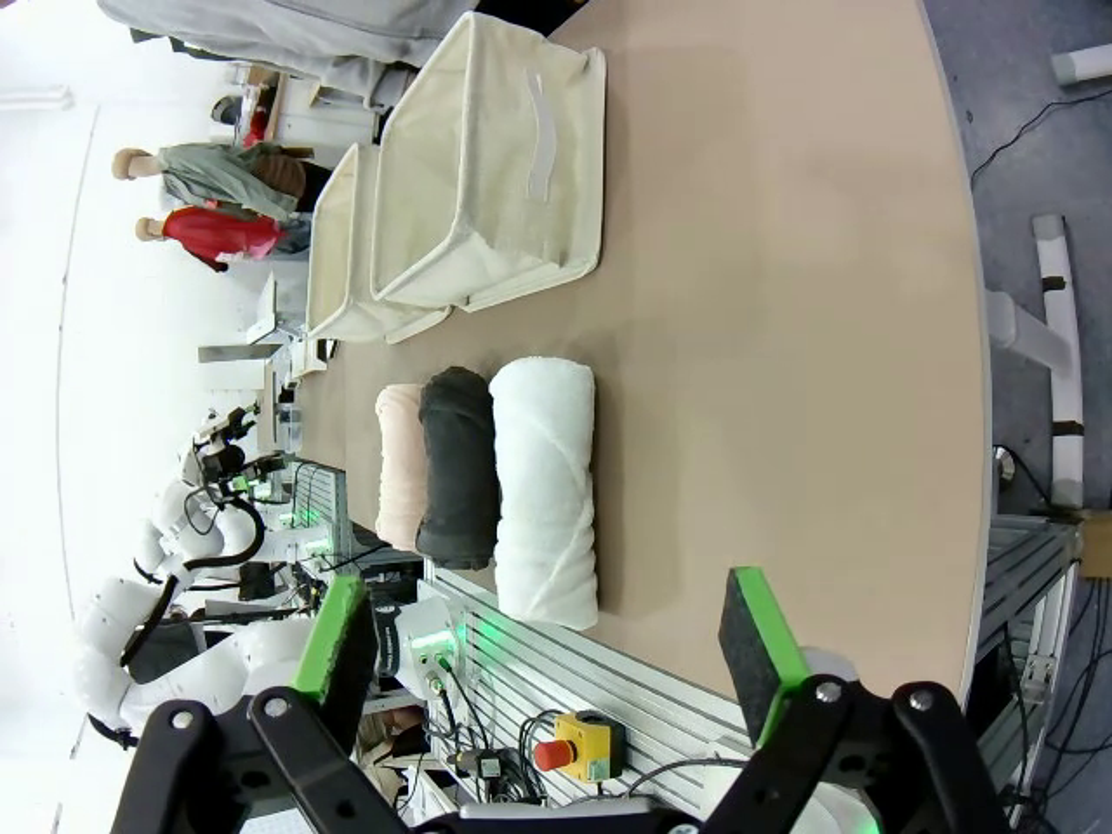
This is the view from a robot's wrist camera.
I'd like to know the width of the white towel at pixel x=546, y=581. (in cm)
I'd put it at 6.9 cm.
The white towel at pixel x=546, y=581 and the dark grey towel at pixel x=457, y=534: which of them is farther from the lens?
The dark grey towel is more distant.
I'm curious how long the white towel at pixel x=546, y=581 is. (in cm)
I'd guess 20.6 cm.
